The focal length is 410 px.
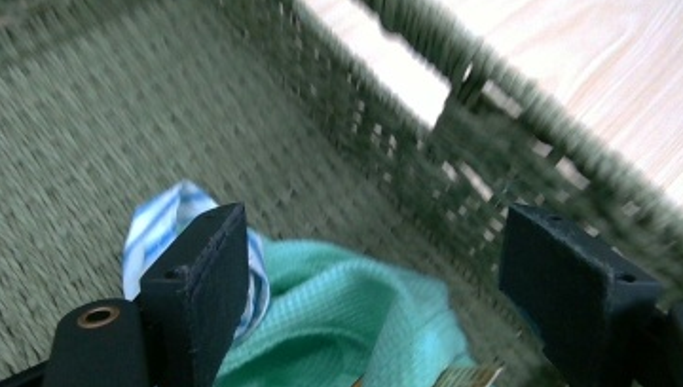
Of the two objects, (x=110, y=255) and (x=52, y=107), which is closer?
(x=110, y=255)

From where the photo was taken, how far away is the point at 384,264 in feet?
0.66

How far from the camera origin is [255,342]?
6.33 inches

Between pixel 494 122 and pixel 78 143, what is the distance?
20.6 cm

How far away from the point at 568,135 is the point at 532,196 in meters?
0.03

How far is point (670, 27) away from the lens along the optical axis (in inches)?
11.23

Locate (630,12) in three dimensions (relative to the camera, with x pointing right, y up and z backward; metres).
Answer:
(0.201, 0.126, -0.289)

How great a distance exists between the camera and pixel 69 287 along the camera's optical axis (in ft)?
0.60

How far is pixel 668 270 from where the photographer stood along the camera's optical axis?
0.320 ft

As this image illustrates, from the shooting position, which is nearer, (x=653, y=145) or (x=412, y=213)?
(x=412, y=213)

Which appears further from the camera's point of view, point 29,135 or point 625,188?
point 29,135

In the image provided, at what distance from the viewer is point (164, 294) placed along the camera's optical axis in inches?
2.63

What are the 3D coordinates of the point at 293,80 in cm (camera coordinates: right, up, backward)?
(-2.6, 6.1, -22.4)

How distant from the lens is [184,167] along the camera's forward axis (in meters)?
0.21

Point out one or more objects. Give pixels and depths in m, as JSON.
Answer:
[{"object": "mint-green cloth", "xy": [336, 342], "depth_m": 0.177}]

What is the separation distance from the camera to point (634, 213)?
9.6 centimetres

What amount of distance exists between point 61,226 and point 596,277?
220mm
